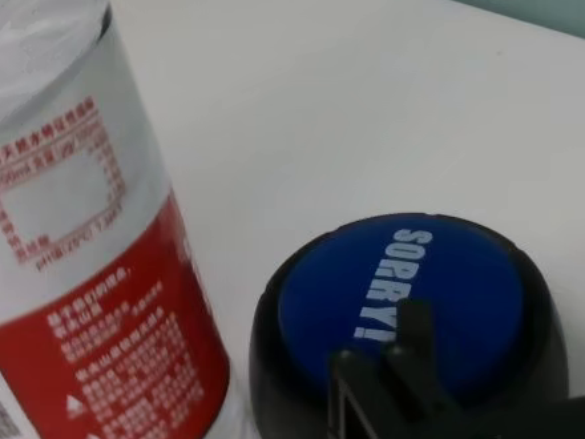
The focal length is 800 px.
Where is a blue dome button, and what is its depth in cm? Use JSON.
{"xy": [343, 290], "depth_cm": 20.8}
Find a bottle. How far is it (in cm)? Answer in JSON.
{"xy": [97, 399], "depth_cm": 14.9}
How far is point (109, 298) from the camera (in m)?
0.144
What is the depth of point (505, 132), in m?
0.333
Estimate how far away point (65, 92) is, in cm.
12.6
